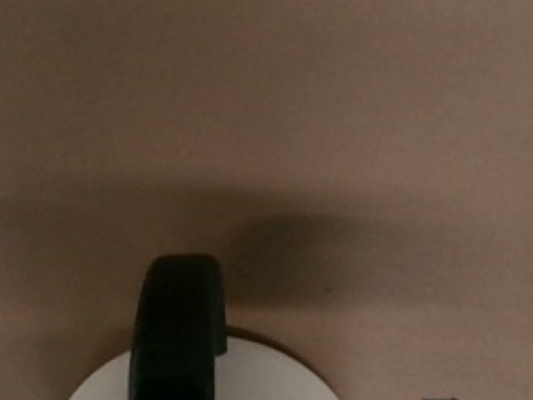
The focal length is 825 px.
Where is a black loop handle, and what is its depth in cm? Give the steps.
Pixel: (179, 383)
Opposite edges: (127, 389), (214, 393)
Size in the image = √((214 - 127)² + (393 - 389)²) = 87 px
Real size ≈ 1.6 cm
Distance = focal length × real size / size in the image = 825 × 1.6 / 87 = 15.2 cm
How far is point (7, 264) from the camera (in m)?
0.218
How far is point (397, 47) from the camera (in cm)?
19.8
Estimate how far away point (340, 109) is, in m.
0.203
